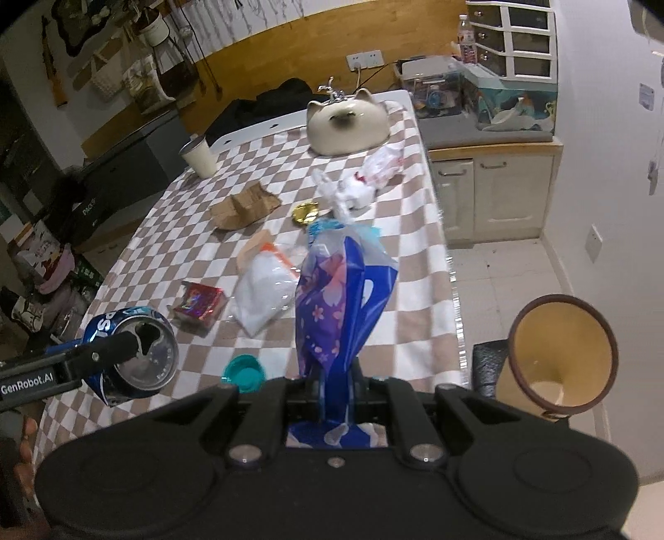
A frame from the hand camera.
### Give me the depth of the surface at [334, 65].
1.233 m.

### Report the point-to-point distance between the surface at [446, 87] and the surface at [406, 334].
Straight line: 1.118 m.

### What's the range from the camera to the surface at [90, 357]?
Close to 0.127 m.

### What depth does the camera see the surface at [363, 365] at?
The surface at [363, 365] sits about 0.299 m away.

